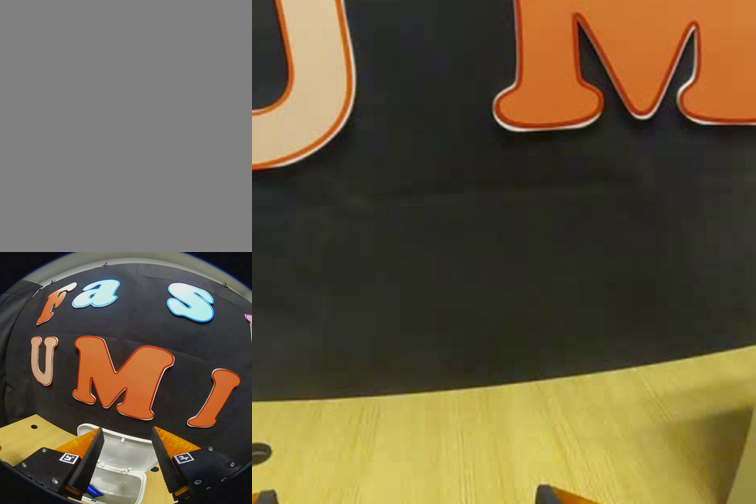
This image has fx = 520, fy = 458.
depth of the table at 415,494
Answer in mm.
523
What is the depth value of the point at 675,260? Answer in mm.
669
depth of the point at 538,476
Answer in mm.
556
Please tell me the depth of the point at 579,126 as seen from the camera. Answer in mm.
586
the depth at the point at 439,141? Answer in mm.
570
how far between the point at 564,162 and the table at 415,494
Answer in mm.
475
